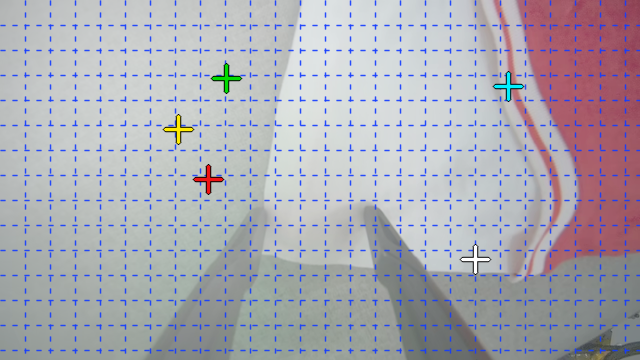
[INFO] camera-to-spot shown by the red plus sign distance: 10 cm
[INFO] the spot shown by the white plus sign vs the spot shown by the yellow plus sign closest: the spot shown by the yellow plus sign
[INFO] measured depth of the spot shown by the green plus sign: 9 cm
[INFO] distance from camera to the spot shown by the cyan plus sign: 10 cm
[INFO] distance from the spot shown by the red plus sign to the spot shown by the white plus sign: 13 cm
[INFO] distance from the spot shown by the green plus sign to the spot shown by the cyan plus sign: 11 cm
